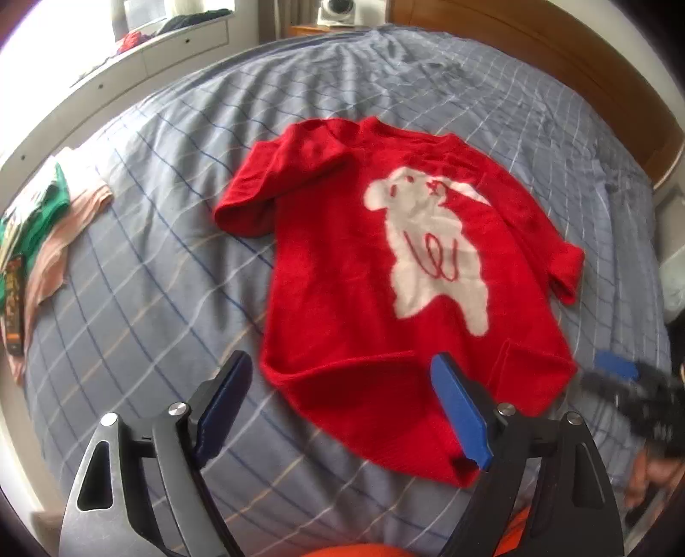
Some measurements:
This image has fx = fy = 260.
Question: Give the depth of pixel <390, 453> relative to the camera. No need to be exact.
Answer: Around 0.18m

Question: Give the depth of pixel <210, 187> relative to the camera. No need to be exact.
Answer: Around 0.27m

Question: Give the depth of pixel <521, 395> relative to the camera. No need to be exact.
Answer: Around 0.20m

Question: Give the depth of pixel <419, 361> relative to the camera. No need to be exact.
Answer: Around 0.21m

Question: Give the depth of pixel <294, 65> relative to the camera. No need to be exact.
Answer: Around 0.44m

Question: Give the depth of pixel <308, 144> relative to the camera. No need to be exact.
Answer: Around 0.29m

